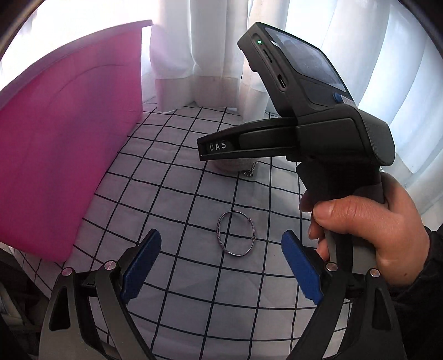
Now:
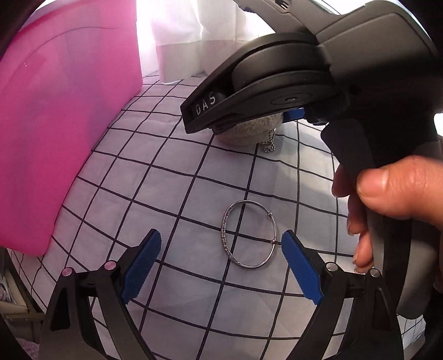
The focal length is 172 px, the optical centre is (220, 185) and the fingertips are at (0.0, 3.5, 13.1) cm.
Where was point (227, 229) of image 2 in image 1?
[221, 230]
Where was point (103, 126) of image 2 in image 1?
[114, 151]
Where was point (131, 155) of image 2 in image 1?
[143, 178]
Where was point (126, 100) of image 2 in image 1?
[130, 128]
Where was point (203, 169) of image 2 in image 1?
[201, 189]
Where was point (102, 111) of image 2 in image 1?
[113, 139]
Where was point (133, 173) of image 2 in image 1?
[146, 192]
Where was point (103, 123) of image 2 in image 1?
[114, 148]
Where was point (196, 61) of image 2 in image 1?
[189, 93]
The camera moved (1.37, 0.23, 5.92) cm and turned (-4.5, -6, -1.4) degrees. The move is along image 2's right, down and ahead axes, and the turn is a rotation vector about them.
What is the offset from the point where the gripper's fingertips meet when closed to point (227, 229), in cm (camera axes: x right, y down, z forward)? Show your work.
In image 1: (221, 230)
Lens distortion: too large to triangulate
Depth by eye ≈ 12.8 cm
Right of the camera = (x - centre x) * depth / focal length = (227 - 220) * 12.8 / 172 = 0.5 cm
Down from the camera = (y - centre y) * depth / focal length = (229 - 185) * 12.8 / 172 = 3.3 cm
Offset = (right, down, depth) - fingertips = (0.5, 3.3, 12.8) - (0.0, 3.5, 13.1) = (0.5, -0.2, -0.3) cm
Between the fingers? yes
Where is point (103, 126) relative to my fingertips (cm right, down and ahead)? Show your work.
In image 1: (114, 151)
Lens distortion: too large to triangulate
Depth by eye ≈ 16.8 cm
Right of the camera ≈ -14.7 cm
Down from the camera ≈ -7.4 cm
Offset = (right, down, depth) - fingertips = (-14.7, -7.4, 16.8) - (0.0, 3.5, 13.1) = (-14.7, -10.9, 3.7) cm
Between the fingers? no
